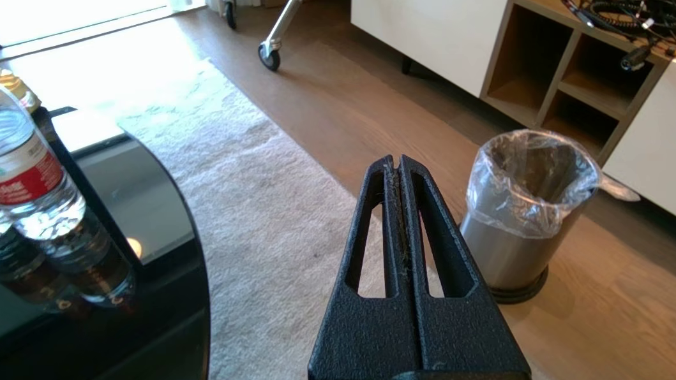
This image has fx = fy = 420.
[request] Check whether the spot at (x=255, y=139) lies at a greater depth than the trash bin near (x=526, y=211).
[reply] yes
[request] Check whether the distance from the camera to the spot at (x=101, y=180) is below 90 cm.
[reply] yes
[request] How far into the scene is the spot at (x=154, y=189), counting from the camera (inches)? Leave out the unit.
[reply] 19.4
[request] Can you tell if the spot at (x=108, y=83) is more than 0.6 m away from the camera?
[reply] yes
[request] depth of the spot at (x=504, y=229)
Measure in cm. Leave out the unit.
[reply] 67.5
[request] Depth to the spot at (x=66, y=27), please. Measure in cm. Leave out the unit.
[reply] 166.2
